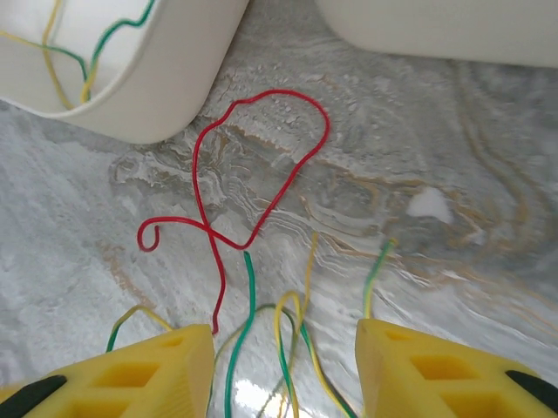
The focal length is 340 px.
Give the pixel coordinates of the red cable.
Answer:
(262, 200)

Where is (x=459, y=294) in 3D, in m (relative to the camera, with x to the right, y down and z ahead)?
(0.090, 0.043, 0.170)

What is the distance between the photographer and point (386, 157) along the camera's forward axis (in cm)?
19.1

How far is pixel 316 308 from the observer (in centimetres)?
19.2

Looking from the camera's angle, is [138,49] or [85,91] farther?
[85,91]

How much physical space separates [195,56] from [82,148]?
0.458 ft

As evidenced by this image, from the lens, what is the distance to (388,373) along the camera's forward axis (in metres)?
0.068

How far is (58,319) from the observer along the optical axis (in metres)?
0.256

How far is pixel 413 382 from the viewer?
0.198 feet

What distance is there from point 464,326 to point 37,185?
1.074 ft

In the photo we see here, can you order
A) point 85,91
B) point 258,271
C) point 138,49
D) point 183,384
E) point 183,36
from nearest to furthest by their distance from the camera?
point 183,384 → point 138,49 → point 183,36 → point 258,271 → point 85,91

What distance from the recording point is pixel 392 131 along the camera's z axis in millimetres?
191

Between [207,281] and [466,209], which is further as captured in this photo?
[207,281]

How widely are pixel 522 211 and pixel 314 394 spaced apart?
0.144m

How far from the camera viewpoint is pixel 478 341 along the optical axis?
0.164 metres

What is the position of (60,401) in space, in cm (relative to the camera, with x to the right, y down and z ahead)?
(-3.8, 3.3, 5.8)

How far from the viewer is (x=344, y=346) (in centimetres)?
18.4

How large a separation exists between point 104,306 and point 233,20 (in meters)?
0.214
